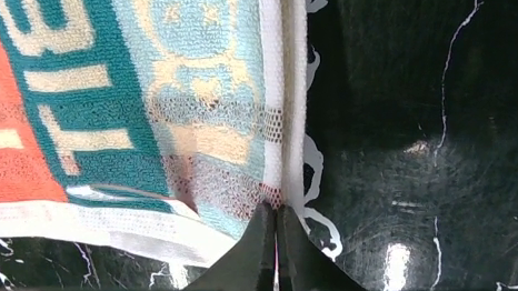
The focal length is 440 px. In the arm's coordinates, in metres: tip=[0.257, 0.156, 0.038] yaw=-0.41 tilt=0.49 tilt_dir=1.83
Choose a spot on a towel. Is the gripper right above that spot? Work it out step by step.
Towel: at (115, 32)
Going straight down, the gripper lands at: (285, 199)
Offset right in the image ≈ -0.067 m
Offset up in the image ≈ 0.055 m
Image right, in the arm's axes = (cos(yaw), sin(yaw)) = (cos(-0.41), sin(-0.41)) = (0.917, -0.399)
Image up, in the arm's axes = (-sin(yaw), cos(yaw)) = (0.399, 0.917)
Move = offset right × image right + offset up × image up = -0.067 × (0.917, -0.399) + 0.055 × (0.399, 0.917) = (-0.039, 0.077) m
Target = tip + move = (0.257, 0.156) + (-0.039, 0.077) = (0.218, 0.233) m
Distance to move = √((-0.039)² + 0.077²) = 0.086 m
Lined up (within 0.02 m)? 0.086 ≥ 0.02, so no
